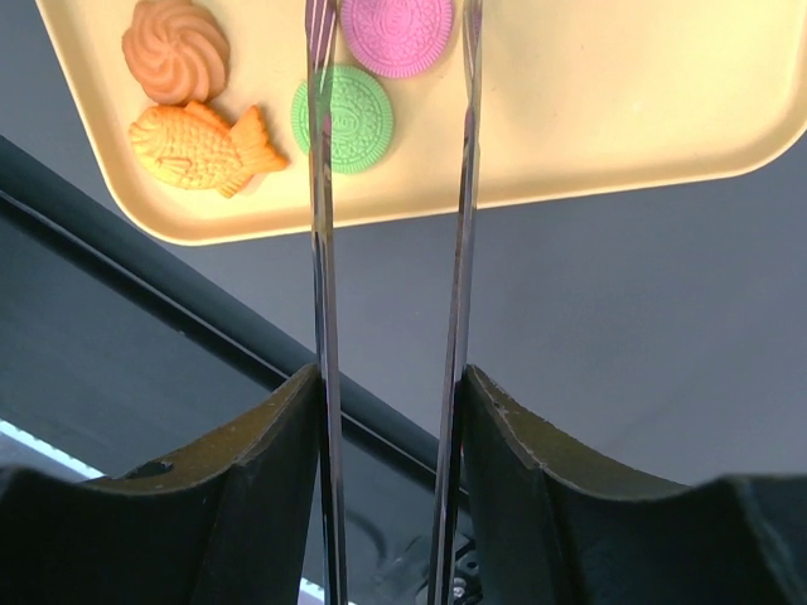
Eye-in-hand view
- How far does the hand have to reach forward to get level with the orange cookie seen at x=189, y=148, in inches?
- Approx. 4.1 inches
- fingers to the pink cookie seen at x=396, y=38 how far
Use inches.
- Approx. 5.4 inches
- Is the orange cookie seen at x=189, y=148 positioned to the left or right of the gripper in this frame?
- Left
